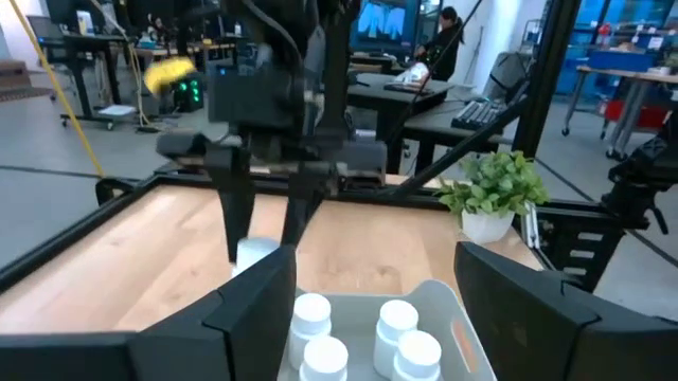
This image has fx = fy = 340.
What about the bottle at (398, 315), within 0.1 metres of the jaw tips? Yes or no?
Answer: No.
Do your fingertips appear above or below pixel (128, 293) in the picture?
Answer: Above.
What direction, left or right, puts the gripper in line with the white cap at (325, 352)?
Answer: left
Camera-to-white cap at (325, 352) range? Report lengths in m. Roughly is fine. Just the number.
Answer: 0.28
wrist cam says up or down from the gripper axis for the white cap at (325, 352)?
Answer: down
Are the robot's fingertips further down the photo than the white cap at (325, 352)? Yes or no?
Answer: No.
